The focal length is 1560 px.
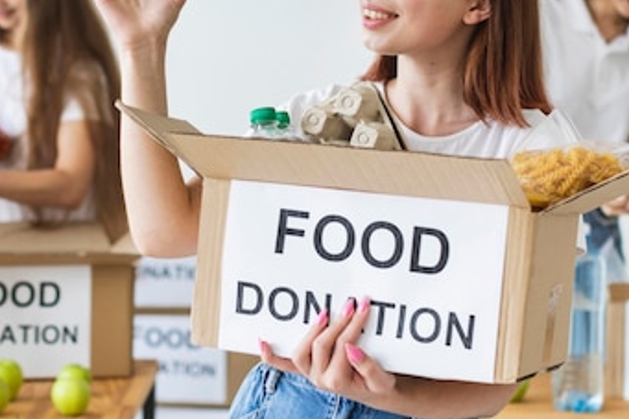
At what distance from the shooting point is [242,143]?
1415 millimetres

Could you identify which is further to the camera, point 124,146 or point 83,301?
point 83,301

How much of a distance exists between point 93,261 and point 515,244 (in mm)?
1262

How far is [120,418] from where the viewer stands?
237 cm

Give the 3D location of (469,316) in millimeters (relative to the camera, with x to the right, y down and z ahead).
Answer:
(140, 97, 1413)

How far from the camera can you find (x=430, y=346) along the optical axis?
1425mm

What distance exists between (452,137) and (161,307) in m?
2.41

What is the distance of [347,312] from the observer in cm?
143

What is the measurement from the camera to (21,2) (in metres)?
3.18

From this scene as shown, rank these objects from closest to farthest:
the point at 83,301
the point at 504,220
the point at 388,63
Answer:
the point at 504,220, the point at 388,63, the point at 83,301

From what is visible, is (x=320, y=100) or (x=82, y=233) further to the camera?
(x=82, y=233)

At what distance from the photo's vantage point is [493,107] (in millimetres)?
1593

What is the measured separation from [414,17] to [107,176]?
1.64 m

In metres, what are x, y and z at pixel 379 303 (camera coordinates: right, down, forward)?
(0.06, 0.09, 1.43)

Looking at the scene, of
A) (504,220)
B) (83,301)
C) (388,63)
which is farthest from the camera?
(83,301)

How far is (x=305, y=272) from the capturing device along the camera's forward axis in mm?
1449

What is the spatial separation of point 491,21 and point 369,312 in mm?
351

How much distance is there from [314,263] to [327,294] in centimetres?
3

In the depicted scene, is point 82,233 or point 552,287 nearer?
point 552,287

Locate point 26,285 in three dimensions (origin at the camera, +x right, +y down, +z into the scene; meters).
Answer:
(-0.47, 0.12, 2.54)

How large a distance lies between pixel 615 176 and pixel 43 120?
189cm

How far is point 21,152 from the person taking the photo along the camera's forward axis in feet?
10.4

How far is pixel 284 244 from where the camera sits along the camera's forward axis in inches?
57.3
